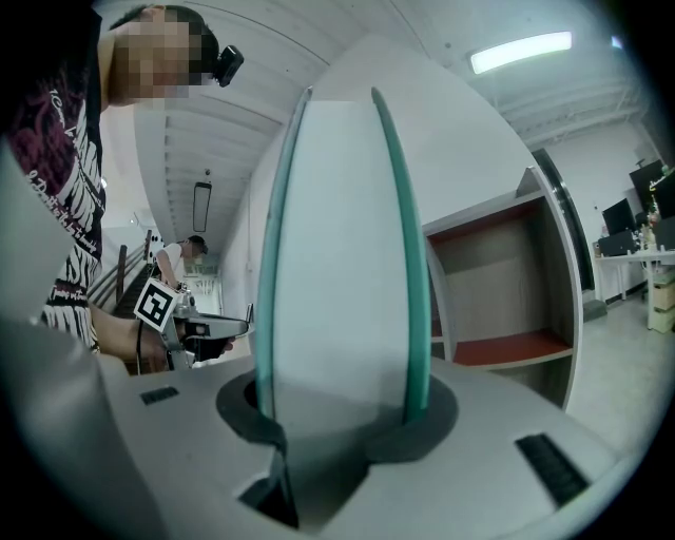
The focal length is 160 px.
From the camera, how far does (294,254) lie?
6.7 centimetres

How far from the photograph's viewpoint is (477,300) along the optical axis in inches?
12.09

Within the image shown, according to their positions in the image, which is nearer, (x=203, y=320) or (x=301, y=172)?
(x=301, y=172)

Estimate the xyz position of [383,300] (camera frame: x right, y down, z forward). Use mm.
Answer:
(19, 14, 64)

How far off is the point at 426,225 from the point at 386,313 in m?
0.43

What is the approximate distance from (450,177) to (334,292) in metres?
0.49

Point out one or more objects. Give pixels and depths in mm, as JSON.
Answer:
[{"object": "book", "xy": [341, 264], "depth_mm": 67}]

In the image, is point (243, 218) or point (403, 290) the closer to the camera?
point (403, 290)

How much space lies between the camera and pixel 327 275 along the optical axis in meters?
0.07

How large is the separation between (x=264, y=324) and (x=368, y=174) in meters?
0.09

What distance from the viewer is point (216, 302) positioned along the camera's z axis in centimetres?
399.2

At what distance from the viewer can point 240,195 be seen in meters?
2.09

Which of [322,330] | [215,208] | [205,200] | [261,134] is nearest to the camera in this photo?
[322,330]

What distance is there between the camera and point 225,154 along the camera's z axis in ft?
4.43

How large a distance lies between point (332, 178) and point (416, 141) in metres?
0.55

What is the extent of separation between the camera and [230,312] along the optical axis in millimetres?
2639

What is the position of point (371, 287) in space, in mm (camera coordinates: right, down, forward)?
(14, 8, 65)

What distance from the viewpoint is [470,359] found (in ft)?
0.78
